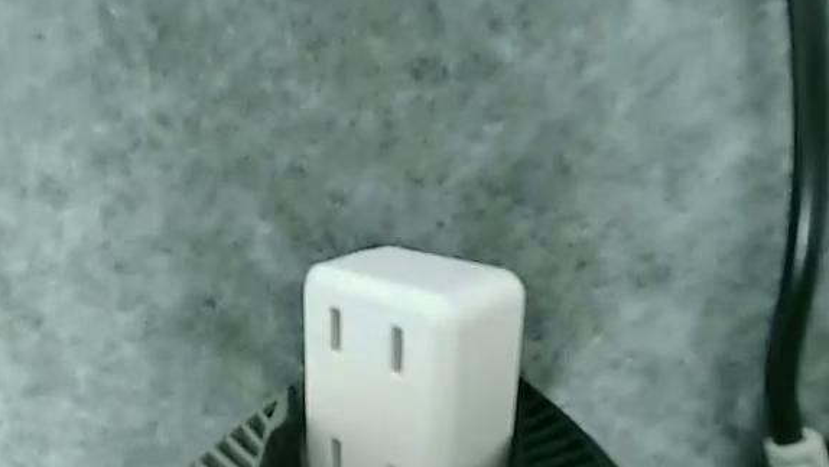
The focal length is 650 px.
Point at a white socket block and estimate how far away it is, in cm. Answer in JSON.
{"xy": [413, 333], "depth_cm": 8.8}
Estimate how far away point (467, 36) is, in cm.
10.6
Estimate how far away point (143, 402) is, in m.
0.12
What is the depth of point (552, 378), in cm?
12.1
